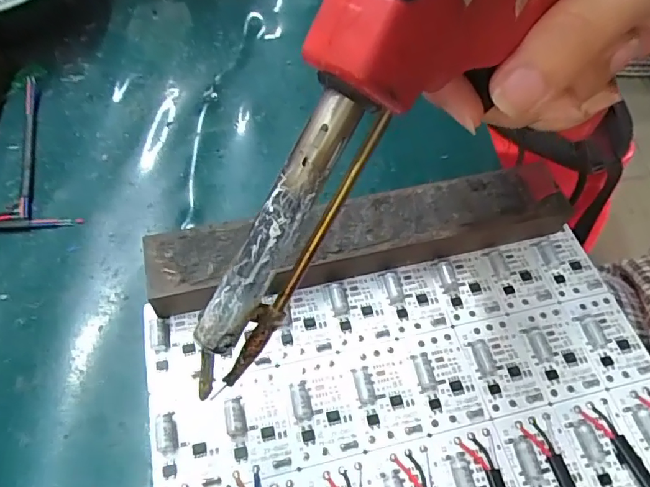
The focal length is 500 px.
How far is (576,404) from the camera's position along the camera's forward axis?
19.8 cm

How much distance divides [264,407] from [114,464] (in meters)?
0.057

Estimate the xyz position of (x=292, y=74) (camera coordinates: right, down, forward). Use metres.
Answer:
(-0.020, -0.102, 0.301)

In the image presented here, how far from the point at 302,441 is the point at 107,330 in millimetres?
94

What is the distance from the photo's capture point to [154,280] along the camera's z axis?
0.202 meters

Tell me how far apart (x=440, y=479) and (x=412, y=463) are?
11mm

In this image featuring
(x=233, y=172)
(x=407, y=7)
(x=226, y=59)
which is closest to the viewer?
(x=407, y=7)

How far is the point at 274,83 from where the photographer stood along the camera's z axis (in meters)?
0.298

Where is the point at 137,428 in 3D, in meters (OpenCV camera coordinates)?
(-0.071, 0.070, 0.188)

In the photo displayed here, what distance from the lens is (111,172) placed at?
0.257m

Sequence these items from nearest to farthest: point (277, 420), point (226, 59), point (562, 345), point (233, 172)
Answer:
point (277, 420)
point (562, 345)
point (233, 172)
point (226, 59)

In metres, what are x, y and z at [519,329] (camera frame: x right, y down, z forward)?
(0.084, 0.037, 0.215)

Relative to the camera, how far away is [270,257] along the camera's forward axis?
14.3cm

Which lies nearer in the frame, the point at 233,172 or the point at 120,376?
the point at 120,376

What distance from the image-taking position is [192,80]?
296mm

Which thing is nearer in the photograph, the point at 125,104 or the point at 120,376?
the point at 120,376

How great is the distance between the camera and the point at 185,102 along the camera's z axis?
0.285 metres

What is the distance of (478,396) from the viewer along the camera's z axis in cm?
19.9

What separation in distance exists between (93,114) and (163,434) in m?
0.186

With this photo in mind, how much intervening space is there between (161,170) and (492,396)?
0.622 feet

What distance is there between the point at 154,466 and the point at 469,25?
178mm

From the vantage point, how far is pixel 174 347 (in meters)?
0.205

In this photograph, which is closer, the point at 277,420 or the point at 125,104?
the point at 277,420
